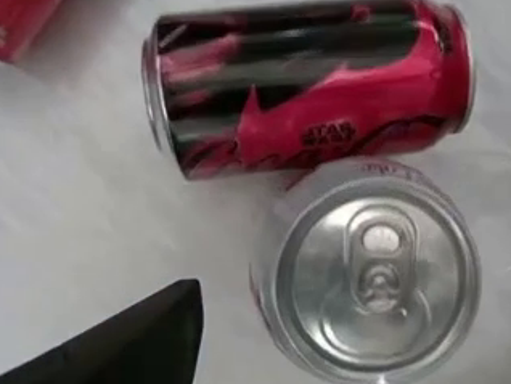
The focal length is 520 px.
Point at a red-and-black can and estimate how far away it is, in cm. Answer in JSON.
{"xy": [290, 87], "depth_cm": 18.2}
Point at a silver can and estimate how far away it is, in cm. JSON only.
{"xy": [386, 343], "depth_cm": 14.9}
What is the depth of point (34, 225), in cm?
24.4
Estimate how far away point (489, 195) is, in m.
0.26
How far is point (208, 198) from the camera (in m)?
0.25
